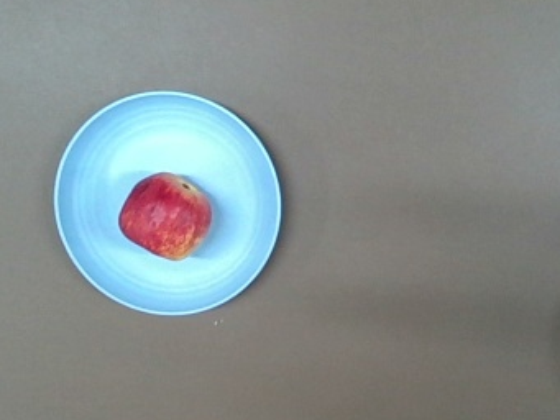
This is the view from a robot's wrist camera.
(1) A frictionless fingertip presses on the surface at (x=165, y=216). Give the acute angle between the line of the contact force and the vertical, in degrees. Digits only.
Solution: 16
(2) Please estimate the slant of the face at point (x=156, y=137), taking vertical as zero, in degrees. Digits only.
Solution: 83
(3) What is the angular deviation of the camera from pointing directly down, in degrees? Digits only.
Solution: 8
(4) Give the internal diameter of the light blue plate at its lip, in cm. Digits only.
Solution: 19
